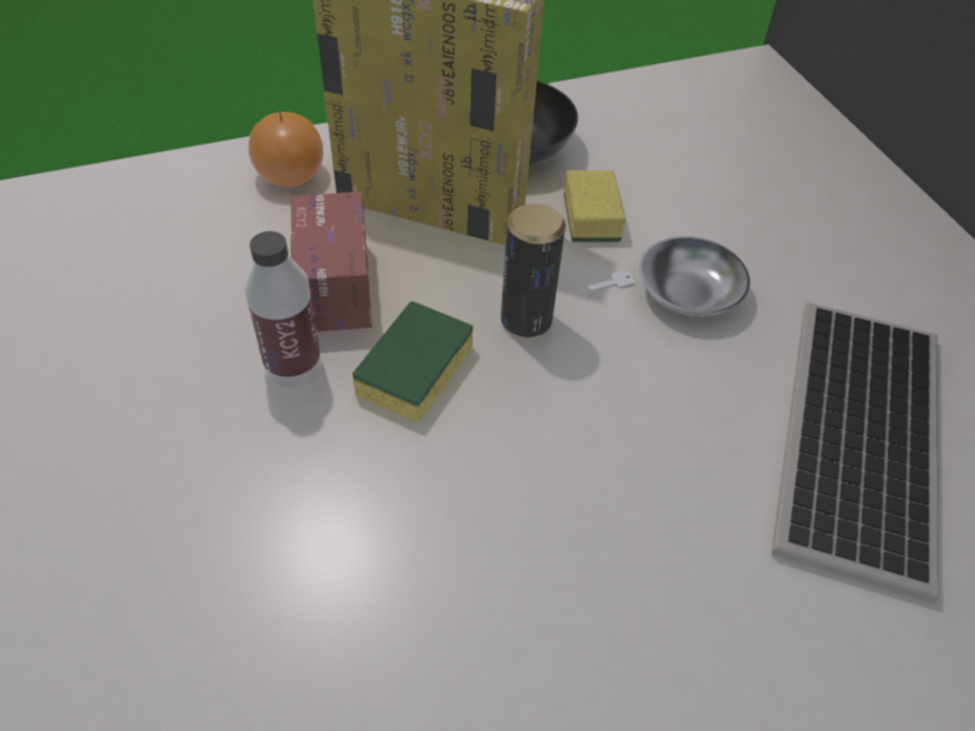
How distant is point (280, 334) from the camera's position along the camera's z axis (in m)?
0.766

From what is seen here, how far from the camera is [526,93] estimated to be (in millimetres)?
830

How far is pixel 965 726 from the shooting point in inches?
25.32

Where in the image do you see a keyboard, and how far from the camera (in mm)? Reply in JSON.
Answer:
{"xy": [863, 454], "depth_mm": 780}

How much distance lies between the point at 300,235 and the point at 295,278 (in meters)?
0.120

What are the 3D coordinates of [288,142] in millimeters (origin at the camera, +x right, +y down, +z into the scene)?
(-216, -243, 953)

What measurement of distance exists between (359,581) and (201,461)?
0.608 feet

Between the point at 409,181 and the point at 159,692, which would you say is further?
the point at 409,181

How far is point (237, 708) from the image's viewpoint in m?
0.632

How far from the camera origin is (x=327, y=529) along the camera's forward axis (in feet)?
2.387

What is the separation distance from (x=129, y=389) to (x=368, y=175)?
0.336m

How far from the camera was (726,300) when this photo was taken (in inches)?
35.63

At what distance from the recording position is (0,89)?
273.6 centimetres

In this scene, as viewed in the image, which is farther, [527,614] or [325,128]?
[325,128]

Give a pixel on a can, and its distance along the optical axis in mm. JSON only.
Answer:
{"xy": [531, 269], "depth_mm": 797}

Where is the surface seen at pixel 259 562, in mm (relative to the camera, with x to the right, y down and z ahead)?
(-184, 159, 707)

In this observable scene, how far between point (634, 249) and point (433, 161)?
0.789ft

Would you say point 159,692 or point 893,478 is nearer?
point 159,692

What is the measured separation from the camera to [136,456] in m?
0.767
